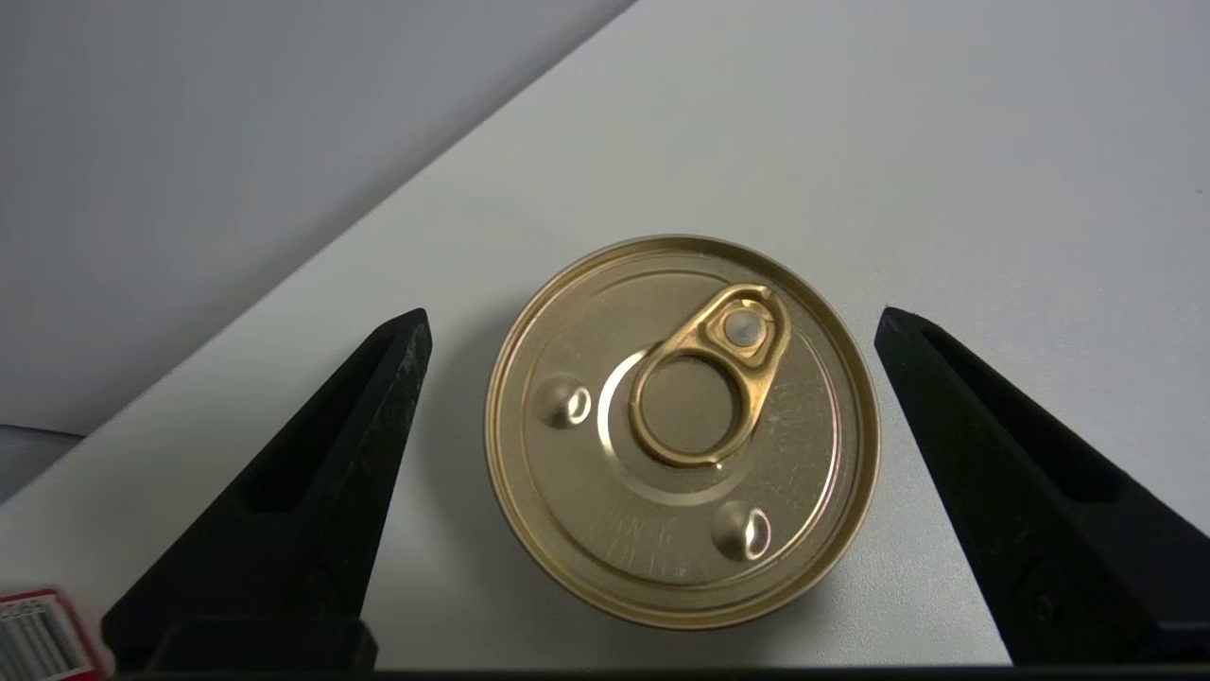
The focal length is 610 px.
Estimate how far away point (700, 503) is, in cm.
10.7
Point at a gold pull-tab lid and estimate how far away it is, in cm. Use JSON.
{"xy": [733, 334], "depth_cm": 11.4}
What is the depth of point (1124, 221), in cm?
16.6
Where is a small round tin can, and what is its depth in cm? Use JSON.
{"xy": [682, 431], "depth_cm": 11.1}
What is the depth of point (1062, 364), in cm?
15.5
